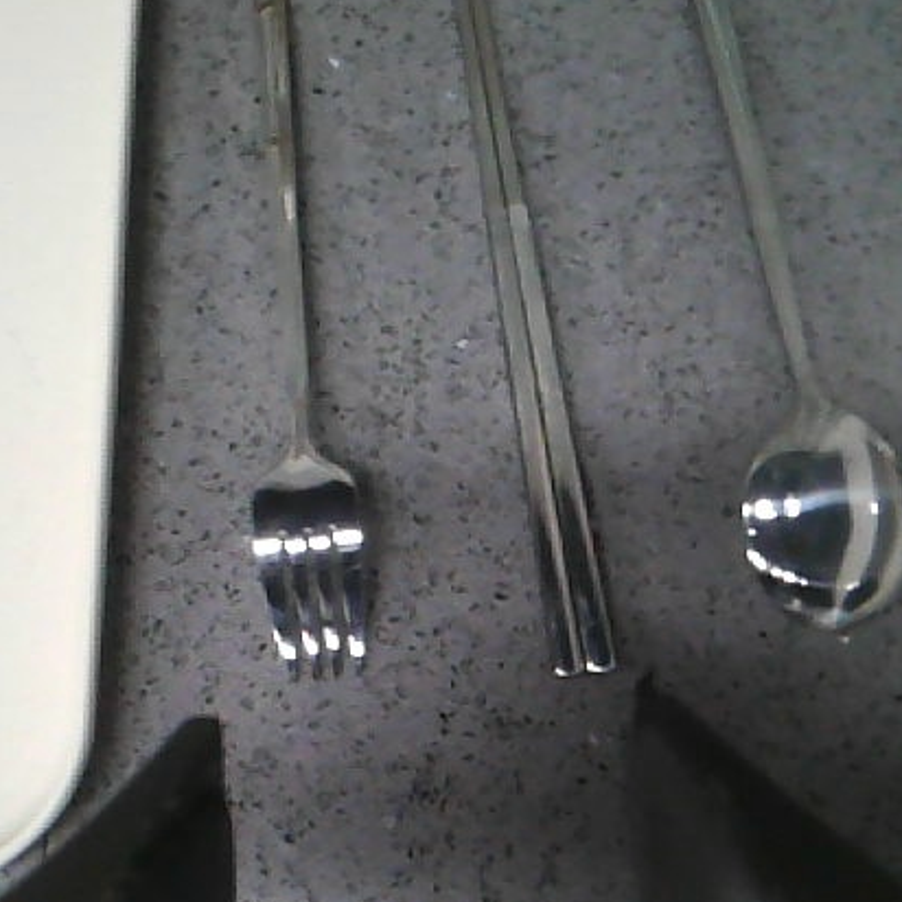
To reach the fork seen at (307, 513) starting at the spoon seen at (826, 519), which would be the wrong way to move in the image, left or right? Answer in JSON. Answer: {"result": "right"}
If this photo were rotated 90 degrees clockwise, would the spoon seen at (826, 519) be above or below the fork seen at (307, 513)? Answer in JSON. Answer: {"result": "below"}
